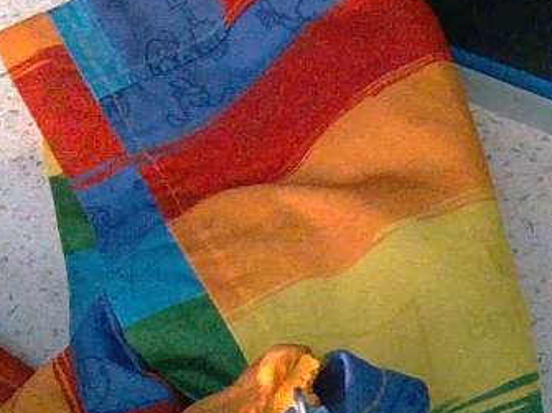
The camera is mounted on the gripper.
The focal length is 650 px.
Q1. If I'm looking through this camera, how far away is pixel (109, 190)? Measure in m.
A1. 0.257

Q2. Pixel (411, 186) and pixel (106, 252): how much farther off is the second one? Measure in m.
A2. 0.043

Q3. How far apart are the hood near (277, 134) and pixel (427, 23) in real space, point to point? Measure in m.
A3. 0.067

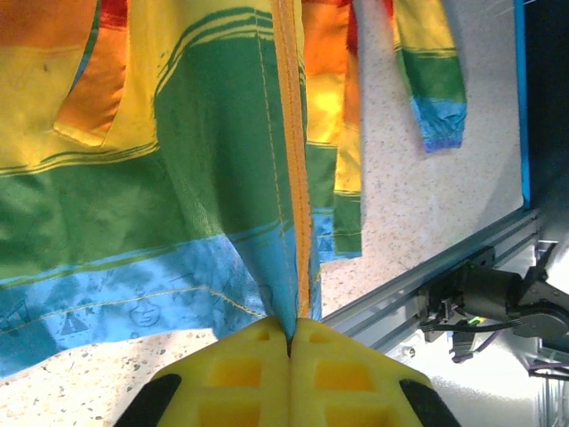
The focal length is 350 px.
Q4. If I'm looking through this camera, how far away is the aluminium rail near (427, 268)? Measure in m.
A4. 0.414

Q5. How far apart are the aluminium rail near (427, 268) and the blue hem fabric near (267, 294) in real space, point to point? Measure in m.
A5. 0.373

